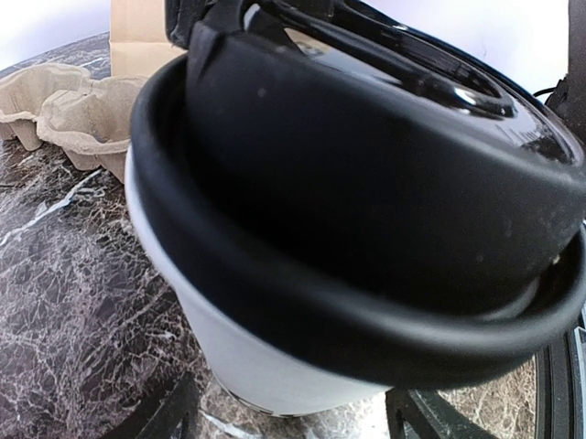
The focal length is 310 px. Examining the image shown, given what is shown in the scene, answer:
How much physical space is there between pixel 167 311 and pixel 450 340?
132 millimetres

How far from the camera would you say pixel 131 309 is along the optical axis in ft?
0.443

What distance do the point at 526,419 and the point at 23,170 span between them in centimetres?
38.1

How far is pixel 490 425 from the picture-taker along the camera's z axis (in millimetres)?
119

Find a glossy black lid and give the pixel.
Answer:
(366, 219)

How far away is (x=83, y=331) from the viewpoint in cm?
12.0

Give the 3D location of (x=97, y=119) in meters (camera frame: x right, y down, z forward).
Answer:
(-0.143, -0.077, 0.202)

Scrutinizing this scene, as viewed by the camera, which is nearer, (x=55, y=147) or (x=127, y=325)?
(x=127, y=325)

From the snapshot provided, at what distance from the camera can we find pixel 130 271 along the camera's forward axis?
149 millimetres

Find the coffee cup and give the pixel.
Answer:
[247,366]

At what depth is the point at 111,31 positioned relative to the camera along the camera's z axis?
0.784 feet

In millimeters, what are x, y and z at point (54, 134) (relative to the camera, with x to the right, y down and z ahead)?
(-136, -51, 146)

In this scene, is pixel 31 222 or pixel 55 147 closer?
pixel 31 222

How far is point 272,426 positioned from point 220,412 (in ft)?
0.074

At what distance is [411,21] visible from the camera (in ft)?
1.397

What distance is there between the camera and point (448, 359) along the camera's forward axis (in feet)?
0.121

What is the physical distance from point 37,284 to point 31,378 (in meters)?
0.051

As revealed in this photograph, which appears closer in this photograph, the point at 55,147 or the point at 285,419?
the point at 285,419

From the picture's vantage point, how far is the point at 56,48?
1.224 ft
